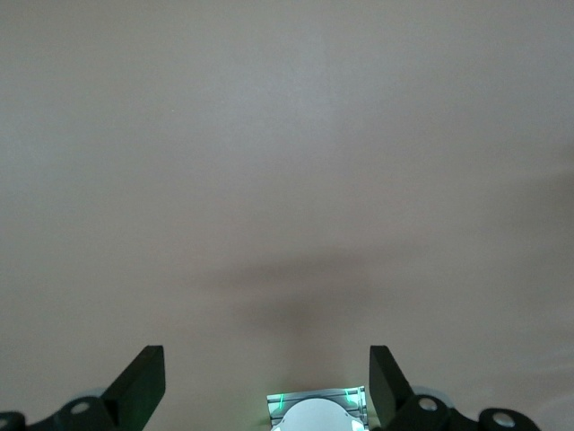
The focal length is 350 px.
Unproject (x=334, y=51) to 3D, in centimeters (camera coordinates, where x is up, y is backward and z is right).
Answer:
(28.3, -58.4, 7.5)

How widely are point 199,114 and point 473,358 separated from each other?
70.3cm

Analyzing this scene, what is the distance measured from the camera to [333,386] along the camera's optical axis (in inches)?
27.75

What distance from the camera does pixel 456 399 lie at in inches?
27.75

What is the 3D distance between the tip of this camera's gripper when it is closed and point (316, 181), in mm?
485

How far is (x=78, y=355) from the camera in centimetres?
69.7

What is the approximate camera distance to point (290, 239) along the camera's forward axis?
0.648 m

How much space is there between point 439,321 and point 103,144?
2.329 ft

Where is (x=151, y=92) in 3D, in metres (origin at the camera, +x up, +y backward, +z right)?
(0.221, -0.601, -0.241)

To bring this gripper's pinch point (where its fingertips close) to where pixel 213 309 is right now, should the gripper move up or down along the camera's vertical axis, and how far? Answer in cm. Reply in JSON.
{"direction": "down", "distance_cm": 11.2}

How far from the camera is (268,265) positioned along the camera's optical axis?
658 millimetres

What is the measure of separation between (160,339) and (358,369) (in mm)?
399

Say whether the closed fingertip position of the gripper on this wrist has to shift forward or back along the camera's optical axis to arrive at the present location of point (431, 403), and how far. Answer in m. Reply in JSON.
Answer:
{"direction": "back", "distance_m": 0.060}

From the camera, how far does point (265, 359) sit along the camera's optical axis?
0.694m

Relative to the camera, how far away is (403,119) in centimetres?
60.5

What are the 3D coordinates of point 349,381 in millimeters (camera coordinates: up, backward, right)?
(-328, -703, 121)

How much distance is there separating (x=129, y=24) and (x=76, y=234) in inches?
15.19

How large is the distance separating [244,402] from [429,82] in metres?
0.708

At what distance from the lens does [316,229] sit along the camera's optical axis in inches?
25.35

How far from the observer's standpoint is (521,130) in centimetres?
60.5

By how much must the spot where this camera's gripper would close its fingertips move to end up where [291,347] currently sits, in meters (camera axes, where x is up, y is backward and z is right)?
(-0.193, -0.525, 0.014)

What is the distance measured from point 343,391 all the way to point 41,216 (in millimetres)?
681
